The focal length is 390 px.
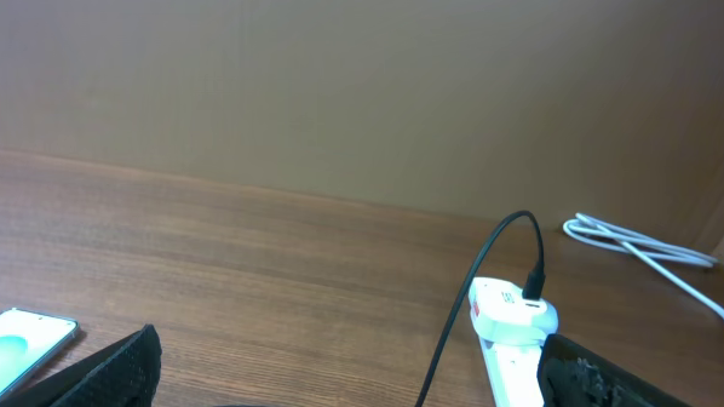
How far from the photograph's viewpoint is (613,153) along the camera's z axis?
0.579 m

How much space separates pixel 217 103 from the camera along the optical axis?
582 millimetres

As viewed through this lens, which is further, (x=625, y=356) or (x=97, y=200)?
(x=97, y=200)

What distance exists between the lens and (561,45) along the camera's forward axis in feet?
1.718

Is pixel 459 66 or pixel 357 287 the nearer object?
pixel 357 287

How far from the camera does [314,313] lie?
378 millimetres

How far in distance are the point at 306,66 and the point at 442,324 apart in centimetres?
38.6

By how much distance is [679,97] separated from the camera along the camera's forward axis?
1.781ft

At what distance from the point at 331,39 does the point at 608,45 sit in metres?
0.365

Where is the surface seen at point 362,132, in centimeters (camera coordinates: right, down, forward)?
(0.1, -10.5, 58.8)

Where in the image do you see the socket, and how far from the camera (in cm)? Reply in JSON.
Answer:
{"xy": [512, 324], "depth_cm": 33.0}

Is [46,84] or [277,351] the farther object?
[46,84]

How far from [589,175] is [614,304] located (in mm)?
213

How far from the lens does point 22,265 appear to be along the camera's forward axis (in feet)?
1.240

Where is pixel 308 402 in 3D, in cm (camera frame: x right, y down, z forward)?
(-4.0, 14.8, 28.9)

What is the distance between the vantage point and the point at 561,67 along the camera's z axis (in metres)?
0.535

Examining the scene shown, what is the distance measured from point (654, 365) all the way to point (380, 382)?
0.899 feet

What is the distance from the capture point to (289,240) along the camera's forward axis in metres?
0.495

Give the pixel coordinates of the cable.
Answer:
[460, 299]

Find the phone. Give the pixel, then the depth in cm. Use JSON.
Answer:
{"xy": [16, 348], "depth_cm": 28.4}
